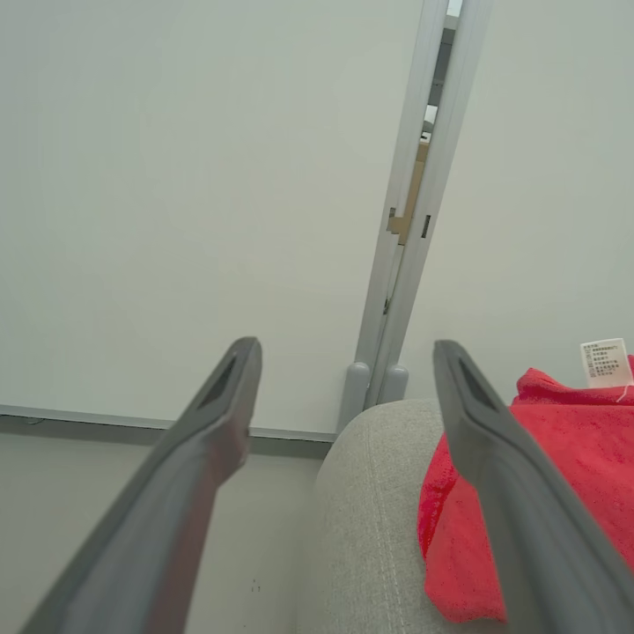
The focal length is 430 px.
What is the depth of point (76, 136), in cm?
57.4
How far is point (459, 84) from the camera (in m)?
0.58
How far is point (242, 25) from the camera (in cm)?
53.4
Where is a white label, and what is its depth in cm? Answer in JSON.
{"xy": [604, 363], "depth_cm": 26.3}
